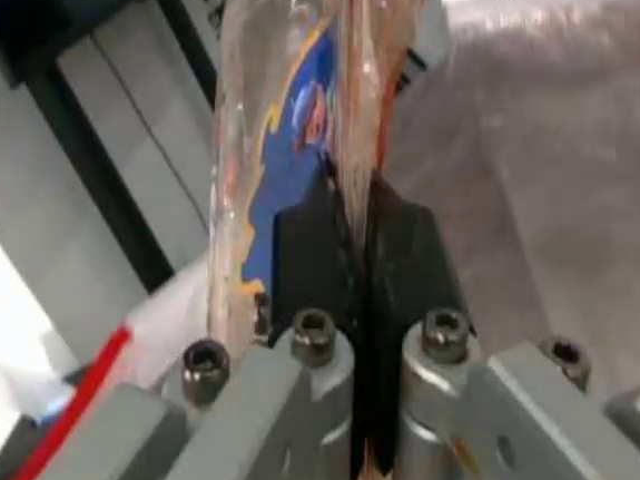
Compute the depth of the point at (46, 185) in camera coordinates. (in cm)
87.8cm
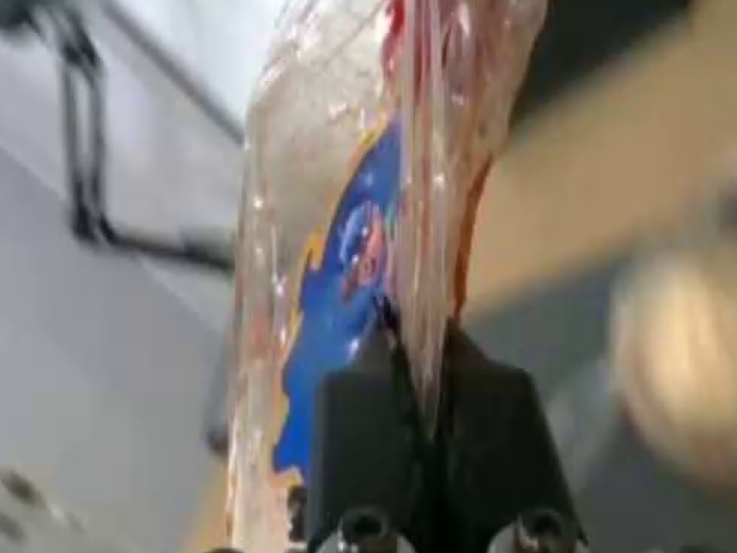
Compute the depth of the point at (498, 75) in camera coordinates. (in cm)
13.8cm
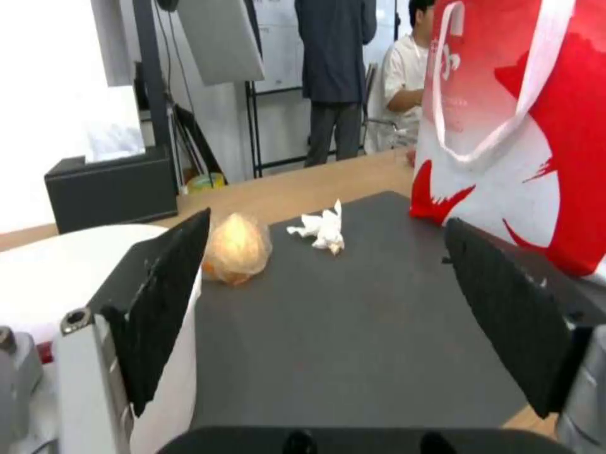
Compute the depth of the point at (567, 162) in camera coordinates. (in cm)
31.8cm
